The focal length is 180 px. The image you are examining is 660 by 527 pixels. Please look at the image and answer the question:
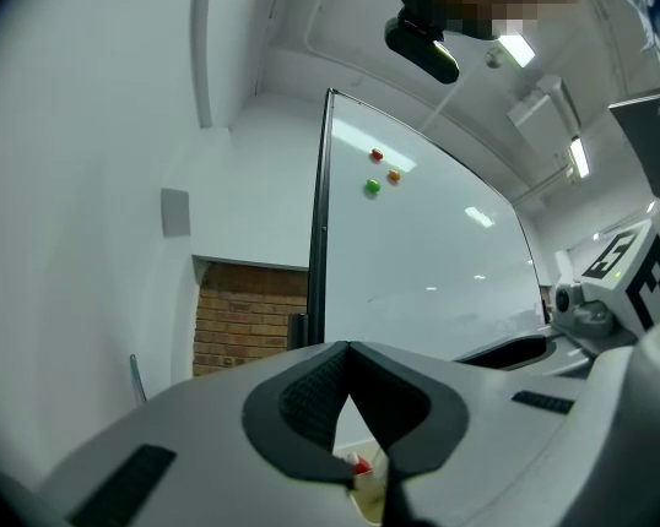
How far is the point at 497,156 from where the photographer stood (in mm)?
1699

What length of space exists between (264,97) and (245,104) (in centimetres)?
22.8

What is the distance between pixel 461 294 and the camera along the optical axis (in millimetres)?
325

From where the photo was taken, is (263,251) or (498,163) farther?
(498,163)

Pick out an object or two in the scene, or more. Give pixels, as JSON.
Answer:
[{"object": "box", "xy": [371, 495]}]

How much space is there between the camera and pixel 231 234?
0.907 m

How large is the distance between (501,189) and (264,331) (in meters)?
3.783

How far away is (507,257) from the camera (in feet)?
1.628

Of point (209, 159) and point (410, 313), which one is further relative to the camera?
point (209, 159)

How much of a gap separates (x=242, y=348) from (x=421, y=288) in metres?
0.937

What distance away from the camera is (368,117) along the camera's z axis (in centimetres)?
40.0

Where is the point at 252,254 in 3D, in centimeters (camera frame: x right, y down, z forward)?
(-40.2, -4.5, 92.6)

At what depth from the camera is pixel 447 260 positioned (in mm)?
335

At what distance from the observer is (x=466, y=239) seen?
0.395 meters

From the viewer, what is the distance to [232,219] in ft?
3.036

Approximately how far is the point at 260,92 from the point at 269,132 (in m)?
0.661

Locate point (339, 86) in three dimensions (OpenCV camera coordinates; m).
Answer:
(0.052, -1.640, 1.293)

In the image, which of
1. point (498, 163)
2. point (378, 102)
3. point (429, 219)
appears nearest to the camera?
point (429, 219)
